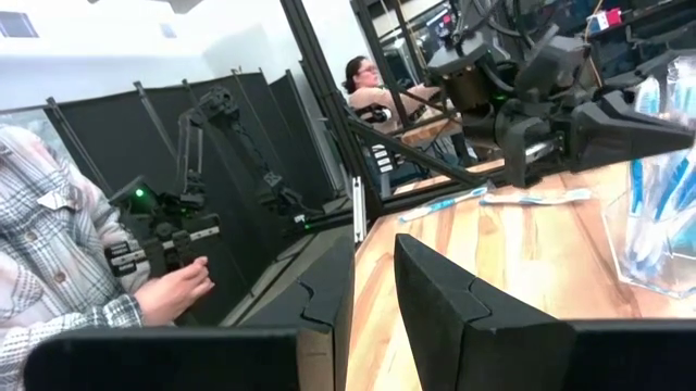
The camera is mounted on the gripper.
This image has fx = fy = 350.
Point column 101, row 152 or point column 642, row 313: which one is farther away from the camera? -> Looks like point column 101, row 152.
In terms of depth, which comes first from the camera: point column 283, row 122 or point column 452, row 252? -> Point column 452, row 252 is the nearer one.
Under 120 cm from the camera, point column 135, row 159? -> no
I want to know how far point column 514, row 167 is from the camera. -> That's 29.6 cm.
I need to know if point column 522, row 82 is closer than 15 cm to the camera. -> no
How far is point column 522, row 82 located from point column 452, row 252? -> Around 28.3 cm.
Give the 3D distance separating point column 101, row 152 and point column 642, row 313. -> That's roughly 255.7 cm.
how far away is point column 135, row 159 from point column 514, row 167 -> Somewhere around 253.7 cm.
